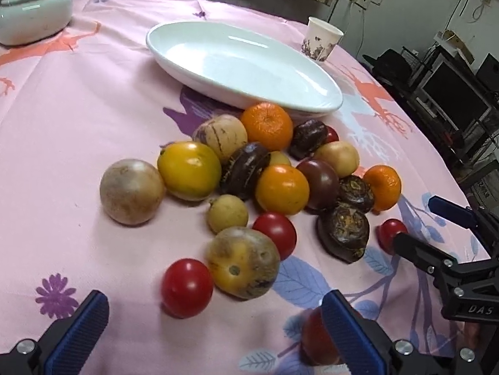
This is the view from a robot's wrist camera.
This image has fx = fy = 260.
If you were aiming the camera, would you swing it right or left to put the brown round fruit at pixel column 132, row 187 dead centre? Answer in JSON.
=> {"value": "left"}
A robot ignoring depth compares the image sizes of the paper cup and the brown round fruit at pixel column 132, row 187. Would it overestimate or underestimate the true size of the brown round fruit at pixel column 132, row 187 relative to the paper cup? Answer in JSON.
=> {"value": "overestimate"}
Pulling the brown round fruit at pixel column 132, row 187 to centre it in the picture: is the trailing edge its right or left side? Answer in JSON.
=> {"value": "left"}
If the image is turned a quarter turn counterclockwise, does the glossy red tomato at pixel column 187, row 281 end up lower or higher than the paper cup? Answer in JSON.
=> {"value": "lower"}
Were the photo printed and hung upside down on a wall, which of the paper cup or the brown round fruit at pixel column 132, row 187 would be seen nearer the floor? Answer in JSON.
=> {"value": "the paper cup"}
